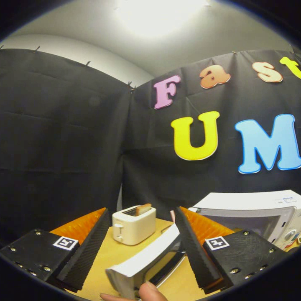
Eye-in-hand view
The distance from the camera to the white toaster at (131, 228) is 17 inches.
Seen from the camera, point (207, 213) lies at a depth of 13 inches.
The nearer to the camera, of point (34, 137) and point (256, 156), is point (256, 156).
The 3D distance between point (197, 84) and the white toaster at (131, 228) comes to 40 inches.
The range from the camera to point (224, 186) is 23 inches.
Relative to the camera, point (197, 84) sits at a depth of 32 inches.
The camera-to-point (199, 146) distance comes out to 28 inches.
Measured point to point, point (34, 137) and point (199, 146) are 37 inches apart.
